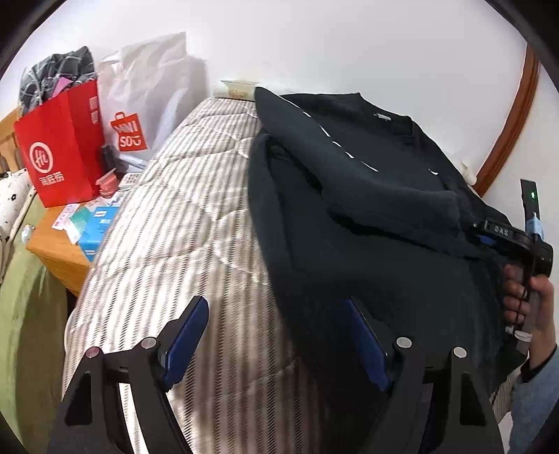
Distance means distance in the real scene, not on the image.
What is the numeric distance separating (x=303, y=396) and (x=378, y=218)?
0.510ft

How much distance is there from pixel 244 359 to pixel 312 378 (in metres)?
0.044

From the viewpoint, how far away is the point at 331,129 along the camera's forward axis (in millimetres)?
354

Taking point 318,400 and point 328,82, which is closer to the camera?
point 318,400

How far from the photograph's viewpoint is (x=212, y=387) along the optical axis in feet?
0.318

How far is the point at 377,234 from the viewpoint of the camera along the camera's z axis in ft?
0.603

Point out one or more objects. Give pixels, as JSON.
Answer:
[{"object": "red bag", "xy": [61, 146]}]

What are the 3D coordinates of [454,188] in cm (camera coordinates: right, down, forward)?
(43.1, -12.8, 37.2)

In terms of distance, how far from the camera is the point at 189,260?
0.478 feet

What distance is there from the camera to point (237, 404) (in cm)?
9.4

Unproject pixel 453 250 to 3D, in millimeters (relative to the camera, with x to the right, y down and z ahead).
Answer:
(207, 11, 187)

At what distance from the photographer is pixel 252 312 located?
0.132 metres

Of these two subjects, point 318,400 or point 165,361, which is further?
point 318,400

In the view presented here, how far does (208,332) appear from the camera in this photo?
0.117m

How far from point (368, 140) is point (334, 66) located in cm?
20.2

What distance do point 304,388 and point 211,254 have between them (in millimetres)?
113

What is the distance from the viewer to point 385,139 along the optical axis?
1.349ft

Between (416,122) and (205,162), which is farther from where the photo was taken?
(416,122)
